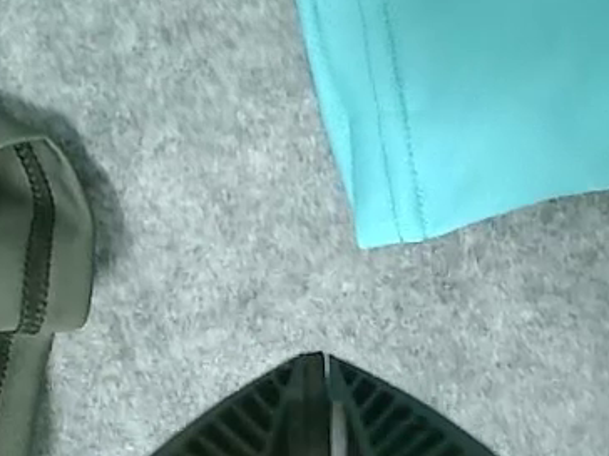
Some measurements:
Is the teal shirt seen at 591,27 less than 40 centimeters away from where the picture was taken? Yep
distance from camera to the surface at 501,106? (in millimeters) Approx. 204 millimeters
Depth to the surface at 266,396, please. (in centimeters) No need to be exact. Approx. 12 centimeters
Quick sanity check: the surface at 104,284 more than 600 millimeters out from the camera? Nope
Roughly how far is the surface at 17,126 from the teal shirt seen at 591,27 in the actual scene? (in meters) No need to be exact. Approx. 0.16 meters
